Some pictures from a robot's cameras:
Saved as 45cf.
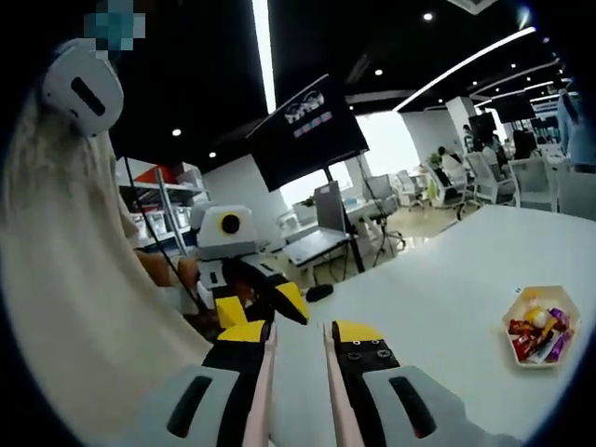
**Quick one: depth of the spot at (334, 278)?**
Approx. 2.40 m

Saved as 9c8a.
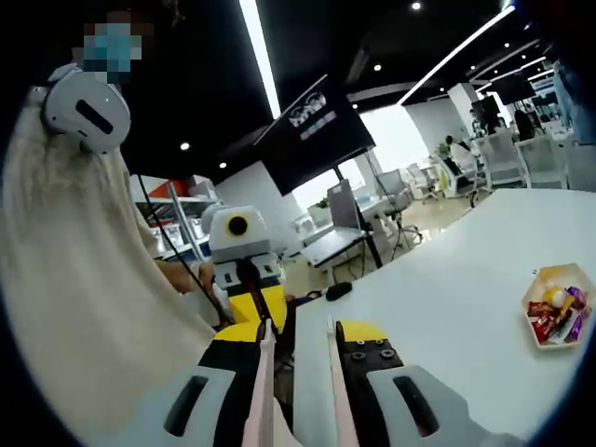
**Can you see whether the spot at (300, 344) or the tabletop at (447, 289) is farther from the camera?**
The spot at (300, 344)

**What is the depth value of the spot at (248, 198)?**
Approx. 4.70 m

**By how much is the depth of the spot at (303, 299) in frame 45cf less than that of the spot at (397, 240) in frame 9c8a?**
1.72 m

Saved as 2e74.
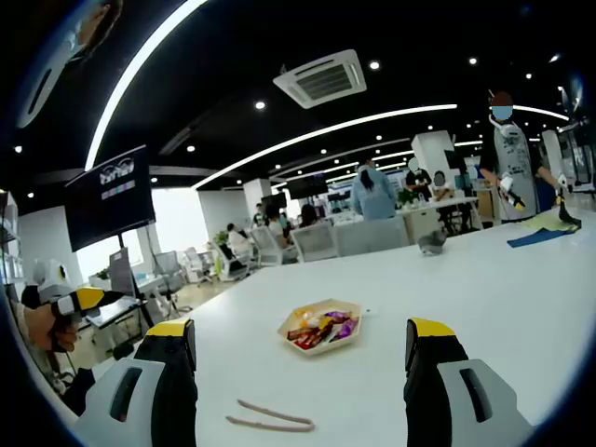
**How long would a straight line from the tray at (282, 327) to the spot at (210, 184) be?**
Approx. 6.05 m

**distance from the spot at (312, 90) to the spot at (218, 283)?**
Approx. 3.99 m

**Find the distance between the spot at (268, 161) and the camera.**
Approx. 5.31 m

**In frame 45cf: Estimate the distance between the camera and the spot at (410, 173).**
Approx. 4.07 m

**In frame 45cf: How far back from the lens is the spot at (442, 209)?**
Approx. 3.13 m

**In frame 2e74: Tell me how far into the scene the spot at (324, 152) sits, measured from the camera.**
Approx. 5.38 m

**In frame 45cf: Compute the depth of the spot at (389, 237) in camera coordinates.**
Approx. 2.78 m

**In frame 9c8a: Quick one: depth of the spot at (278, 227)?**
Approx. 4.65 m

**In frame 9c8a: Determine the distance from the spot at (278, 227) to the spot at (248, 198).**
Approx. 1.06 m

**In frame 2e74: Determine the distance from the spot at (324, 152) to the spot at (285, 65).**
Approx. 3.87 m

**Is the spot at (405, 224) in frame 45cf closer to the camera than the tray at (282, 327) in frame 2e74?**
Nope

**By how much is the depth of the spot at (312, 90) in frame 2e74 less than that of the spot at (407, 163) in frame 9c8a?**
2.46 m

